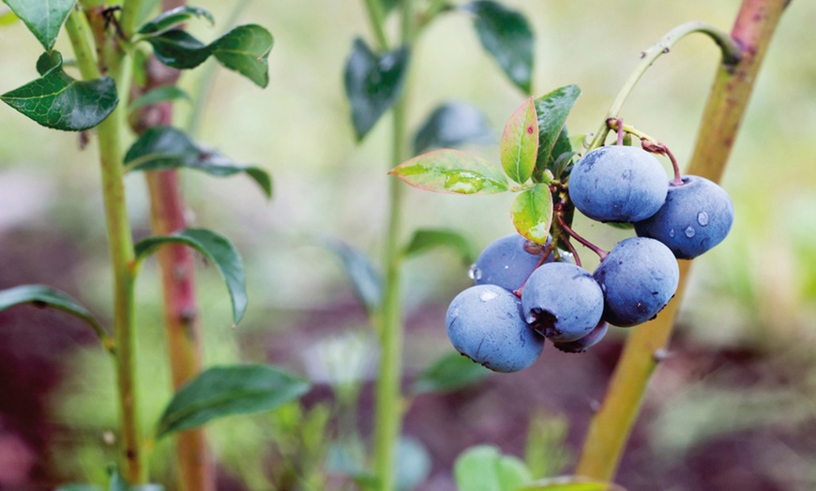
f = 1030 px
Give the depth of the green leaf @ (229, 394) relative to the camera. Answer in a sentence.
By my estimate, the green leaf @ (229, 394) is 22.2 cm from the camera.
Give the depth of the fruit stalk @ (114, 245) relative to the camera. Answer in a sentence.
By my estimate, the fruit stalk @ (114, 245) is 20.1 cm from the camera.
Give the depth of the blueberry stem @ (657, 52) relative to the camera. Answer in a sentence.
By my estimate, the blueberry stem @ (657, 52) is 15.6 cm from the camera.
